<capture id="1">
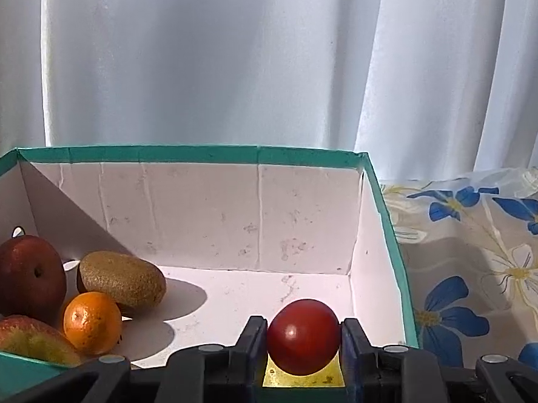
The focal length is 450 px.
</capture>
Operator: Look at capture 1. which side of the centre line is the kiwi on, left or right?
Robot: left
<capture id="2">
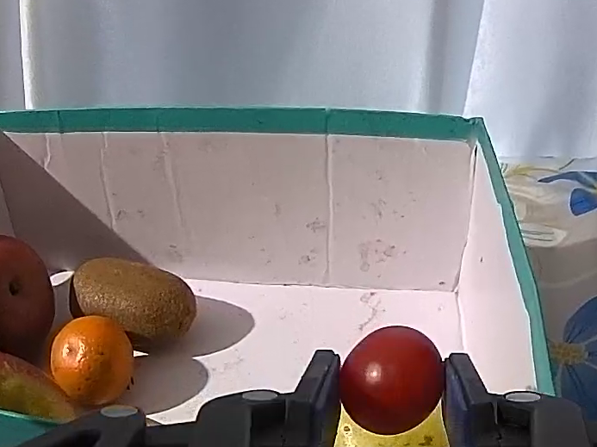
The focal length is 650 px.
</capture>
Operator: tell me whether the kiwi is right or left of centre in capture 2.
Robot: left
